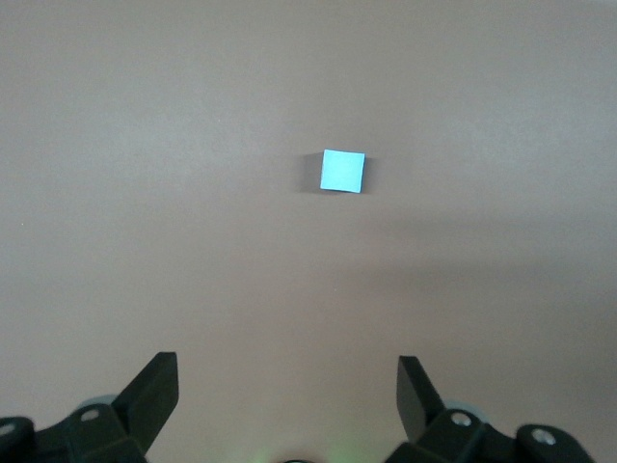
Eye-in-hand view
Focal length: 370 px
1. Would pixel (x=38, y=29) be more than 1100 mm from the camera in this shot? True or false?
False.
2. Say the depth of pixel (x=134, y=274).
656 mm.
3. Camera-to-pixel (x=166, y=44) range?
598 mm.
4. Pixel (x=232, y=18) — depth?
593 mm.
5. Compute the depth of pixel (x=252, y=231) in camera coordinates.
646 mm.
